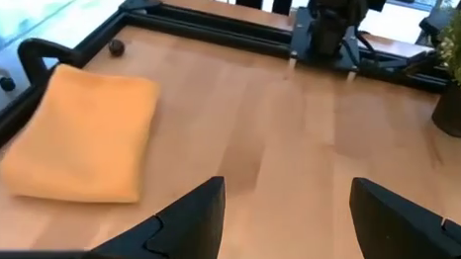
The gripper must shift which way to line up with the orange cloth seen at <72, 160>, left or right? left
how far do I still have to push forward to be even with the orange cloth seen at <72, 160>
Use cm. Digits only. 19.8
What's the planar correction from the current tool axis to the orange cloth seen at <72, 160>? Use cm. left 20.2 and down 7.8
